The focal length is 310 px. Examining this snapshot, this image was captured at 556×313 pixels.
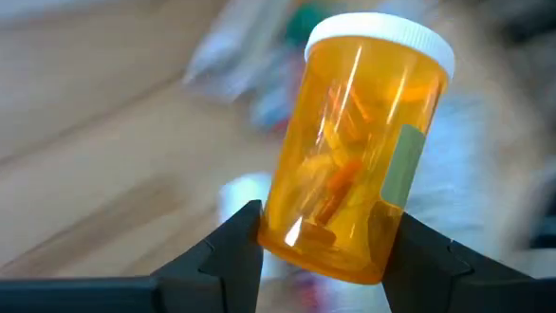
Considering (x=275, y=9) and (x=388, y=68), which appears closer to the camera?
(x=388, y=68)

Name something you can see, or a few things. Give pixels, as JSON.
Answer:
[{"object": "orange see-through pill bottle", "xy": [358, 149]}]

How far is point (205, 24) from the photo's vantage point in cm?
28.6

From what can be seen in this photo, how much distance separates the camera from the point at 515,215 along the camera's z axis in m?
0.399

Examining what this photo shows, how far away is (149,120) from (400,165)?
8.31 inches

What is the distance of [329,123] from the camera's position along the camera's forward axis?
0.077 metres

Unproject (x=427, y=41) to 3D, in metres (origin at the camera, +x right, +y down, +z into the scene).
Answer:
(0.038, -0.029, 0.076)

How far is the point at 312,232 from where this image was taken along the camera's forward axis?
7.5cm

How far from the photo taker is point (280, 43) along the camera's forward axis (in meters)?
0.278

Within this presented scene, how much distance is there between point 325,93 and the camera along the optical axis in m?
0.079

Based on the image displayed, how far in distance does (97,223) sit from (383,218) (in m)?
0.199

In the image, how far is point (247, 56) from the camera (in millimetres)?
237

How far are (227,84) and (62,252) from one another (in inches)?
6.31

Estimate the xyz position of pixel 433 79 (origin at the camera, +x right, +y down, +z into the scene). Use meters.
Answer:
(0.040, -0.020, 0.077)

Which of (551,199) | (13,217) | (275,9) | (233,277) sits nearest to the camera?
(233,277)

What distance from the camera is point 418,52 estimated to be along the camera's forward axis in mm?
75

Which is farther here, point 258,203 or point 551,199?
point 551,199
